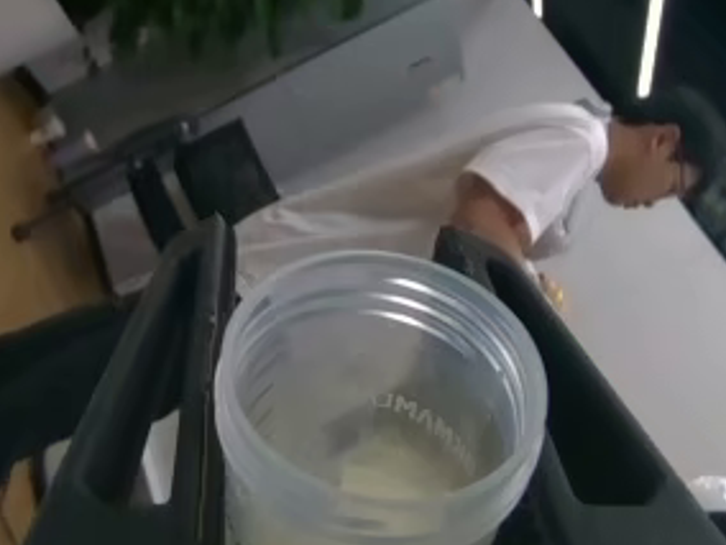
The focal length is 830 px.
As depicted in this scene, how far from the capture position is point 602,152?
57.11 inches

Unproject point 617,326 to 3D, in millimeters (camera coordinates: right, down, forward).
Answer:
(904, 195, 3100)

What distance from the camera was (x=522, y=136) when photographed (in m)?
1.417

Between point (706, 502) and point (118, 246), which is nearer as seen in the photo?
point (706, 502)

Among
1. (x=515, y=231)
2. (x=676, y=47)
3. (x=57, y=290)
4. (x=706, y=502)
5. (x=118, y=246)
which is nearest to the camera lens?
(x=515, y=231)

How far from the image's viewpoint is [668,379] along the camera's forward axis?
9.830ft

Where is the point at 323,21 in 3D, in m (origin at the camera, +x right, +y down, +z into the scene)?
(-0.165, -0.994, 3.323)

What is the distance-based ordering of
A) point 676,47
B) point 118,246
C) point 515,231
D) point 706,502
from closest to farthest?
point 515,231 → point 706,502 → point 118,246 → point 676,47

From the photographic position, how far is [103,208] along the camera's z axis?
3.382 m

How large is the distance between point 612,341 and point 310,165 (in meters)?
1.464

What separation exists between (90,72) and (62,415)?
7.550 feet

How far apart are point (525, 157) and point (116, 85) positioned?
2.461 metres

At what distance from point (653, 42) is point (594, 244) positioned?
7.327 feet

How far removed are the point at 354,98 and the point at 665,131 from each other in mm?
2149

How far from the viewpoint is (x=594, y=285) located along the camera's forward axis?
3.173 meters

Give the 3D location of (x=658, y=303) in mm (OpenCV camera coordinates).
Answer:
(1055, 113, 3129)

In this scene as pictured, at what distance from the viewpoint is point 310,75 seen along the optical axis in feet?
11.013

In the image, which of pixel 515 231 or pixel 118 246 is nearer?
pixel 515 231

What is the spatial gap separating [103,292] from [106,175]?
48.7 centimetres

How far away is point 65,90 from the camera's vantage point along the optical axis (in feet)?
11.228

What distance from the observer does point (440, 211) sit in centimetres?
143.2

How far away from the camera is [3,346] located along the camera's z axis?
5.429 ft
